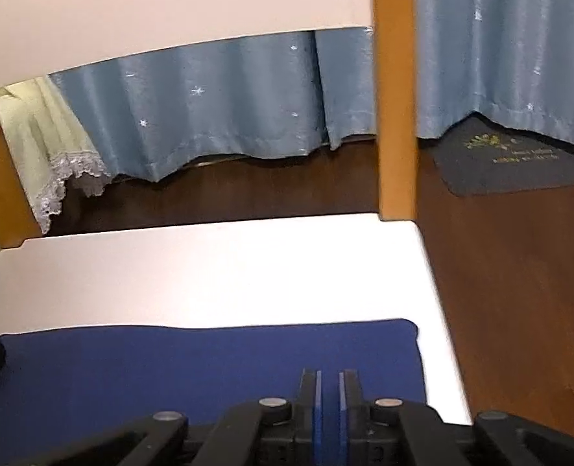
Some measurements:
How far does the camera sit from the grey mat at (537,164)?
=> 44.2 in
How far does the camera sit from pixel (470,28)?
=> 42.1 in
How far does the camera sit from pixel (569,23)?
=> 37.8 in
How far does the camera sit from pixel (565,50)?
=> 39.7 in
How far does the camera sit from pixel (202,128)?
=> 44.7 in
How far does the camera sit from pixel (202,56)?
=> 40.2 in
